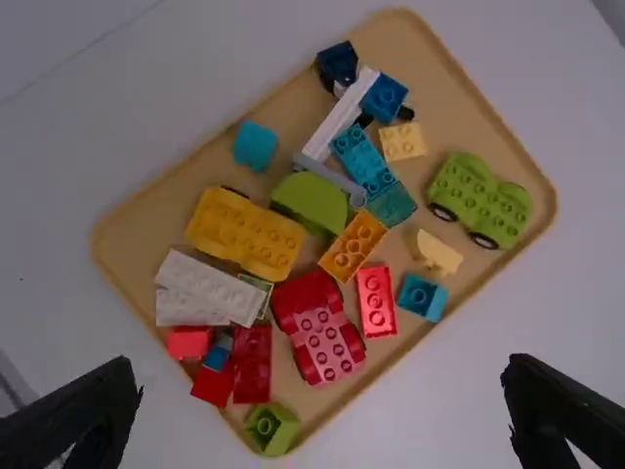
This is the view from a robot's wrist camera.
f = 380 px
dist the surface at [519, 93] to the surface at [258, 404] (centimeters):
39
the surface at [168, 63] distance from lens (centimeters):
36
estimated depth of the surface at [451, 288] (centimeters):
37
distance from camera to the surface at [274, 123] (centimeters):
36
the surface at [258, 404] camera range (centimeters):
33
the surface at [435, 407] z distance from camera (centimeters):
36
camera range to the surface at [190, 369] (centimeters):
34
